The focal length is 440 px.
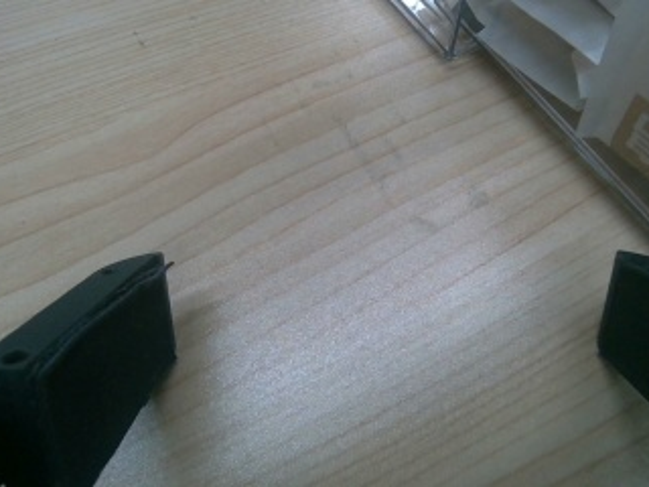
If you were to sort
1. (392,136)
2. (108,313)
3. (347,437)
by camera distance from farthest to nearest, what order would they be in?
(392,136) > (347,437) > (108,313)

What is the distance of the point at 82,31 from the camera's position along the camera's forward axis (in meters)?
0.183

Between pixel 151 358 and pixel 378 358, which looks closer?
pixel 151 358

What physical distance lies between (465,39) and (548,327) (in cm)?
11.2

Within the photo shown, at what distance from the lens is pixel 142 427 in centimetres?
10.2

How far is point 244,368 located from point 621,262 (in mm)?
98

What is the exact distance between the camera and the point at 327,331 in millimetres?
129

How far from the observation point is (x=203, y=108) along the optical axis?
164 mm

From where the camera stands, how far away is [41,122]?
0.164 meters

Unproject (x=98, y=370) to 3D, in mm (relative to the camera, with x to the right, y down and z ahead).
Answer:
(-40, 22, 78)

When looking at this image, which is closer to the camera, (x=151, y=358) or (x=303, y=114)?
(x=151, y=358)

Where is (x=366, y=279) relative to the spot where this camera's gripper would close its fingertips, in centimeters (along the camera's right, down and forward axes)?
(-0.1, 0.3, 2.2)

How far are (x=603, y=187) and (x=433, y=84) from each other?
7.0 centimetres

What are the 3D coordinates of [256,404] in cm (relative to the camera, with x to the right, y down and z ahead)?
(-1.9, 4.4, 12.2)

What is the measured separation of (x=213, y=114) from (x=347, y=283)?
3.18 inches

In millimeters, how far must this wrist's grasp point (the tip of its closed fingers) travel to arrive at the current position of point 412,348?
29

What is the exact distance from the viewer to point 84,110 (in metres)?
0.166

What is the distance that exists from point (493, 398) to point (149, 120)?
0.485ft

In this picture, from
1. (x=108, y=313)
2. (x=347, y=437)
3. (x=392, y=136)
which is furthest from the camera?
(x=392, y=136)

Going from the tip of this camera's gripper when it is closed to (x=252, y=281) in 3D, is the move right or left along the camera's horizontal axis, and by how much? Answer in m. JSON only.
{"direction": "left", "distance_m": 0.035}

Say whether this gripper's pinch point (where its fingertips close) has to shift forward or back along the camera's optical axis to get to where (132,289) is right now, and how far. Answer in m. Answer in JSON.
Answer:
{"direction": "back", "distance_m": 0.026}

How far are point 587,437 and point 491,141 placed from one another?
0.319ft

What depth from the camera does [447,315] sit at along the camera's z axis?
5.10 inches

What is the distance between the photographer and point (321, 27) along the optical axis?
179 mm

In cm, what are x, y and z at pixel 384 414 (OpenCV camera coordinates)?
(1.6, 4.7, 11.9)

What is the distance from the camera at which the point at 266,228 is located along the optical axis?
0.470ft

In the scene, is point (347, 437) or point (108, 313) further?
point (347, 437)
